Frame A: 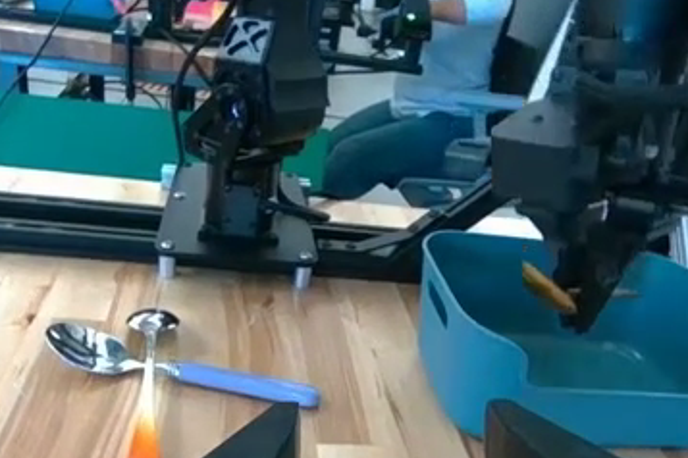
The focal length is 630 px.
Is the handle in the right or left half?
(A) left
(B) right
(A)
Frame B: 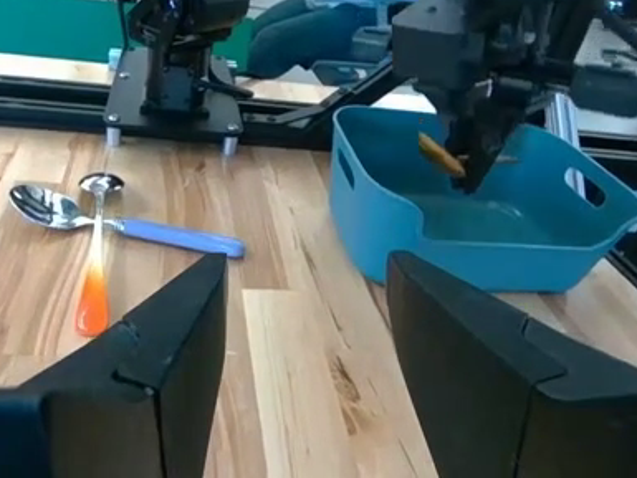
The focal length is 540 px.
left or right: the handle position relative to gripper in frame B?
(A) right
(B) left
(B)
